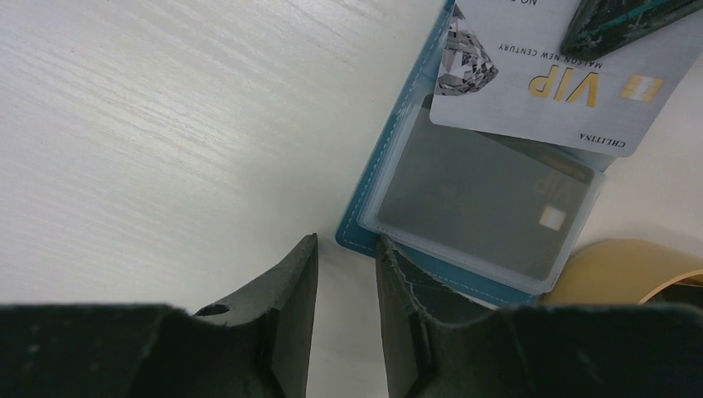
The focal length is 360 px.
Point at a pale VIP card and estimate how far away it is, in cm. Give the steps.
Position in the image: (516, 90)
Edges: (441, 64), (676, 85)
Apparent span = sqrt((676 - 441)^2 + (85 - 64)^2) = 236 px
Actual span ≈ 9.2 cm
Depth = focal length * actual span / apparent span = 360 * 9.2 / 236 = 14.0 cm
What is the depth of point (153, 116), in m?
0.131
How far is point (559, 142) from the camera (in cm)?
14.7
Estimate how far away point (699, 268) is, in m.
0.135
